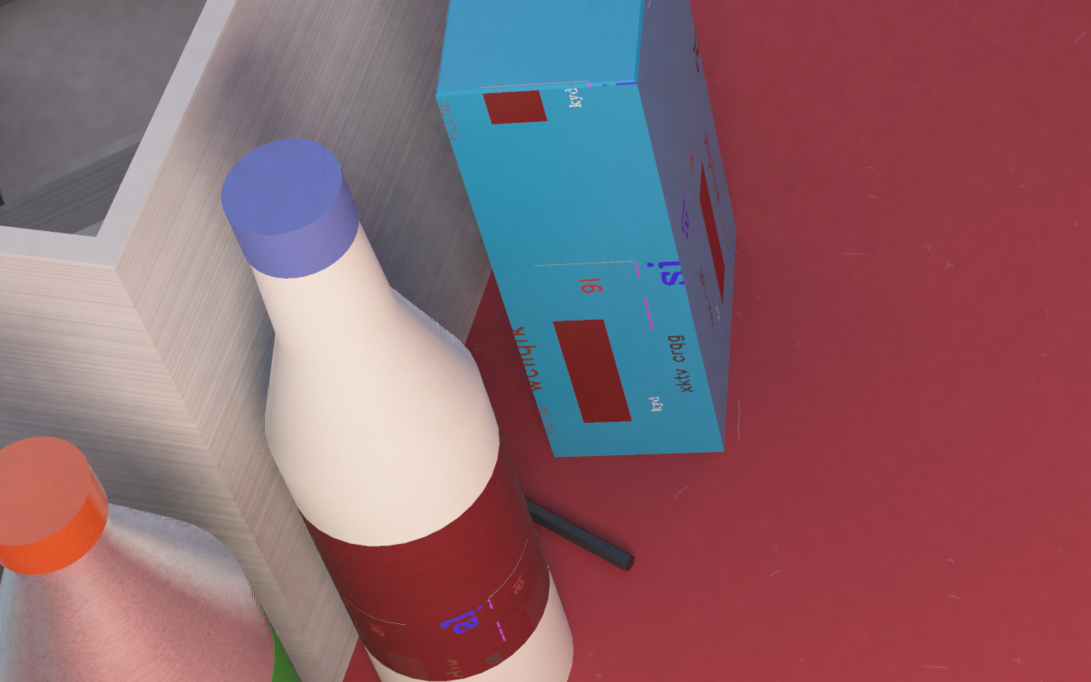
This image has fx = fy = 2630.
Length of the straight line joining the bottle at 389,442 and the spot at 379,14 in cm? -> 16.2 cm
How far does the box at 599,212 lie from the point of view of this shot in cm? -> 74.8 cm
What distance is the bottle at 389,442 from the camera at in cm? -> 67.9 cm
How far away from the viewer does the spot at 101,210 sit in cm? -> 81.8 cm
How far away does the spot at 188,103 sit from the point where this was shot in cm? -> 67.0 cm
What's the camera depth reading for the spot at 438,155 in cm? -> 84.3 cm
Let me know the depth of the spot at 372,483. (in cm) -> 68.5 cm
